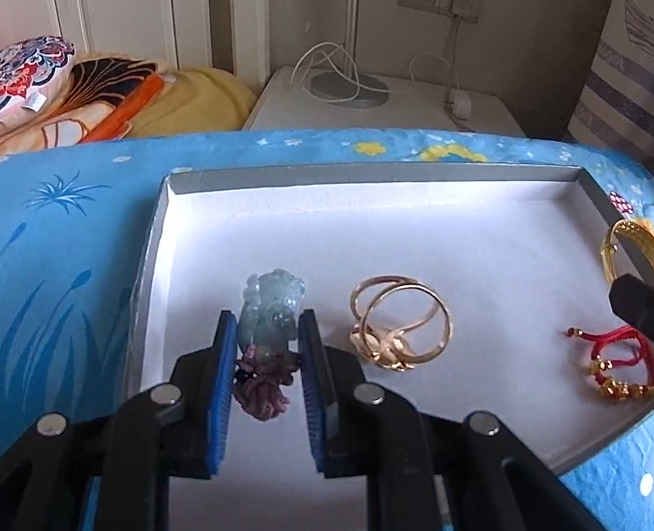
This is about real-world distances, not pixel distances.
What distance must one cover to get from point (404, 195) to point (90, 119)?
1.764ft

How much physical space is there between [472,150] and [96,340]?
11.36 inches

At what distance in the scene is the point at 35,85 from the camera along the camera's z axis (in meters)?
0.401

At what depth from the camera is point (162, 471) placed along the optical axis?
56mm

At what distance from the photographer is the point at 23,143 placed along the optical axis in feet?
1.327

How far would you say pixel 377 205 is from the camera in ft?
0.680

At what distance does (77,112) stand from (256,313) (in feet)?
1.918

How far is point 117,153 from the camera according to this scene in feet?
0.727

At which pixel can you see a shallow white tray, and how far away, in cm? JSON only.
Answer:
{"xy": [393, 219], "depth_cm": 20.5}

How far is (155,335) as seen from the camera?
0.454ft

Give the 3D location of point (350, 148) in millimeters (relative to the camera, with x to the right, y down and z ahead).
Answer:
(17, -80, 252)

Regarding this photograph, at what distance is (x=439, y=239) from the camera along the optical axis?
202 mm

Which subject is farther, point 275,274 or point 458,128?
point 458,128

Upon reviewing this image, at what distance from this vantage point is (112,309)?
0.155 meters

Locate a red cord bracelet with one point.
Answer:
(620, 367)

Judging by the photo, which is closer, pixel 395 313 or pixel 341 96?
pixel 395 313

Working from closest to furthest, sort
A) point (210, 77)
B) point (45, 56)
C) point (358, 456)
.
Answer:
point (358, 456), point (45, 56), point (210, 77)

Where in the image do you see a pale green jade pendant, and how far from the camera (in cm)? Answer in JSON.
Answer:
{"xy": [273, 305], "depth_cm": 12.0}

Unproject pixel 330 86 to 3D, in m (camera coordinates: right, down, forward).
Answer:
(0.015, -0.324, 0.637)

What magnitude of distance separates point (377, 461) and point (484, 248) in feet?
0.554
